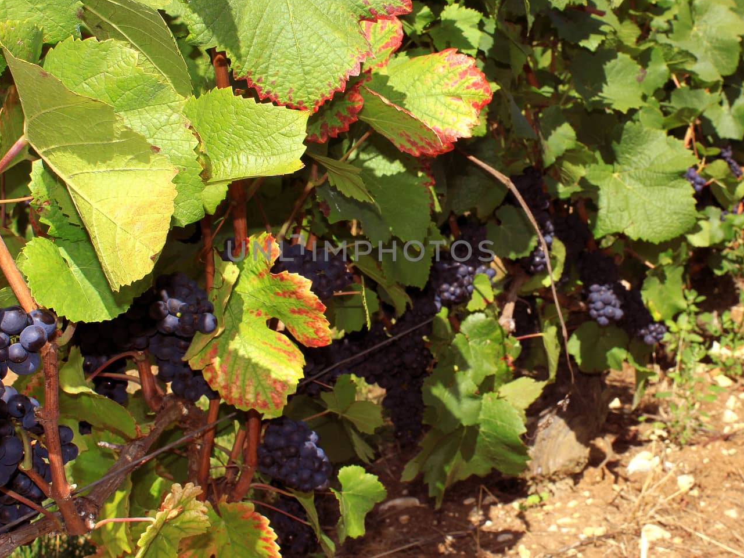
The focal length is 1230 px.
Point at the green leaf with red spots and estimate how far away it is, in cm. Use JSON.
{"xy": [250, 337], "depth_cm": 92.7}
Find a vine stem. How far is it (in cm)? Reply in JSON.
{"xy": [239, 247], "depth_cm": 96.3}
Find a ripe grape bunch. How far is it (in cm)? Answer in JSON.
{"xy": [154, 335], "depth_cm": 93.4}
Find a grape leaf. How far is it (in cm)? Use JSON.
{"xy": [112, 175], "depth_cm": 73.6}
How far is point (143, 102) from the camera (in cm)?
76.4
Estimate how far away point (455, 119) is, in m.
1.007
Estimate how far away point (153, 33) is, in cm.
82.3
